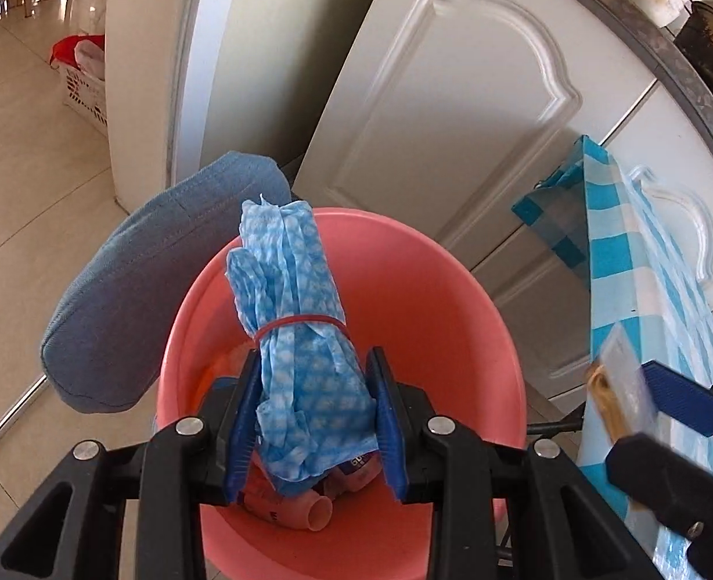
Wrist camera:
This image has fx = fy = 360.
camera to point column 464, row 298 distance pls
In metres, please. 0.24 m
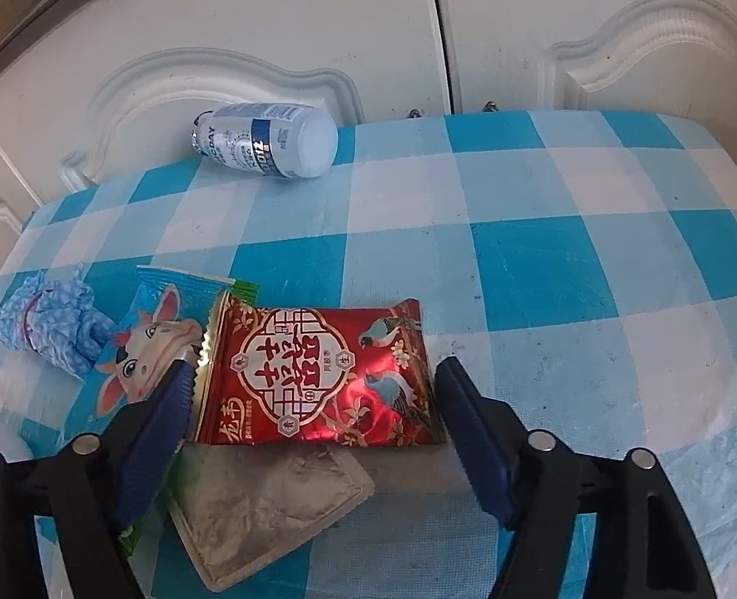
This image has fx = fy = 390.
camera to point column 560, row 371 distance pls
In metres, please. 0.12 m
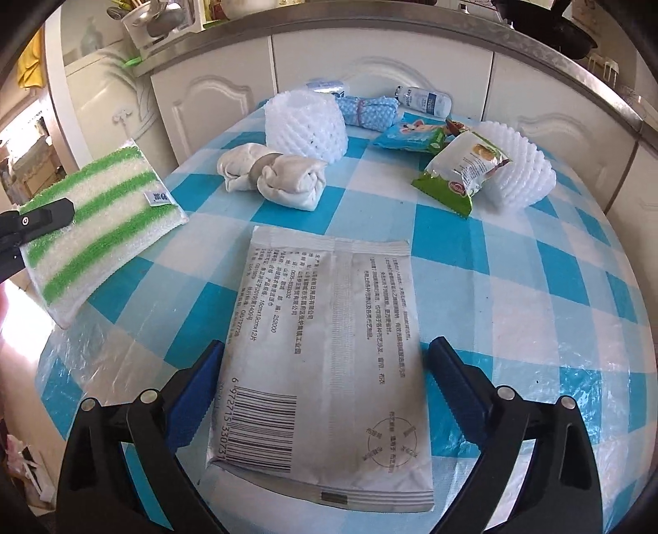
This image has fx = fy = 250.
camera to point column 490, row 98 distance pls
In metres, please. 0.31 m
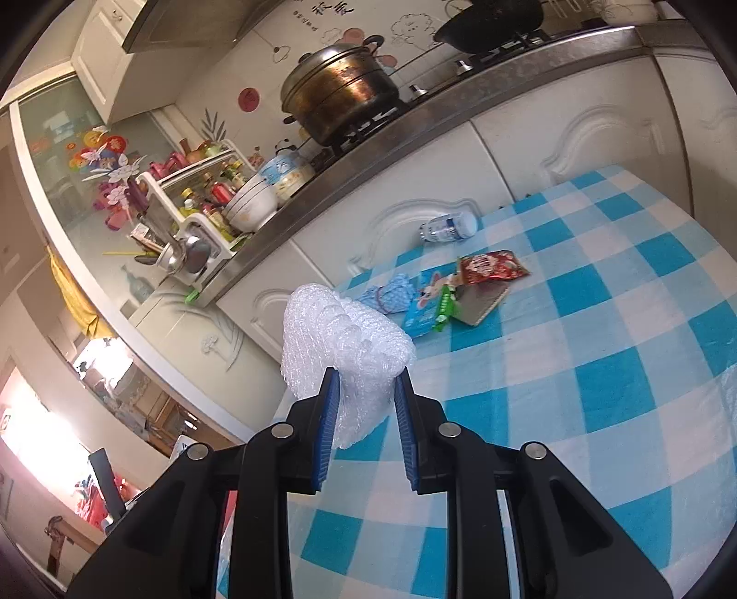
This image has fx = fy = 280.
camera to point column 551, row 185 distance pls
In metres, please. 0.37 m
